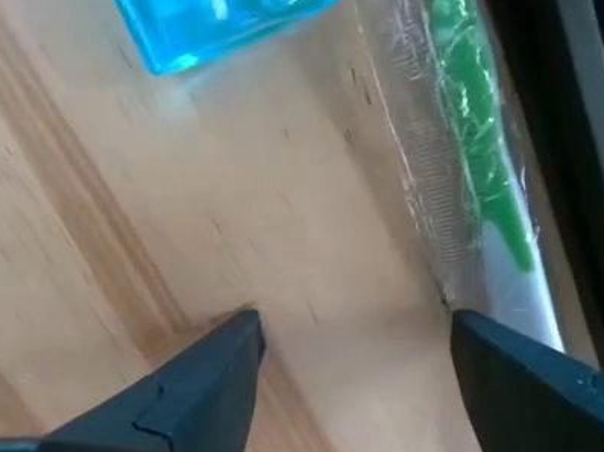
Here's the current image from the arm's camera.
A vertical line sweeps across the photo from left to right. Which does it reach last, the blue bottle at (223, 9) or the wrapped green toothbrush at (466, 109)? the wrapped green toothbrush
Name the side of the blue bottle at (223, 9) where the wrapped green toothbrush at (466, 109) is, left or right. right
